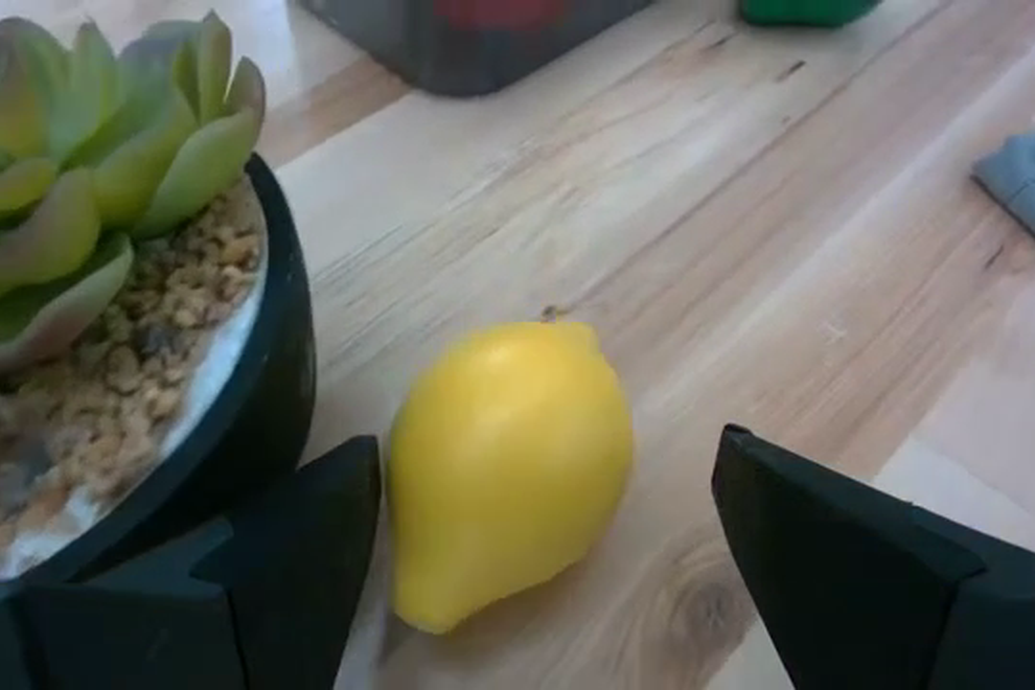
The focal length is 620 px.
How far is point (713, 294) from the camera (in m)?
0.161
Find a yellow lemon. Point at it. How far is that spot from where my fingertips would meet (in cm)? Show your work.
Where the fingertips would meet: pixel (543, 459), depth ≈ 11.0 cm
Yellow lemon: pixel (510, 437), depth ≈ 9.9 cm
Forward = object depth - fingertip depth = 9.9 - 11.0 = -1.1 cm
Right of the fingertips ≈ -0.6 cm
Down from the fingertips ≈ -0.5 cm
Distance = sqrt(forward^2 + right^2 + down^2) = sqrt((-1.1)^2 + (-0.6)^2 + (-0.5)^2) = 1.3 cm
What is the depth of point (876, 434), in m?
0.139
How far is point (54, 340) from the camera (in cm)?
7.4
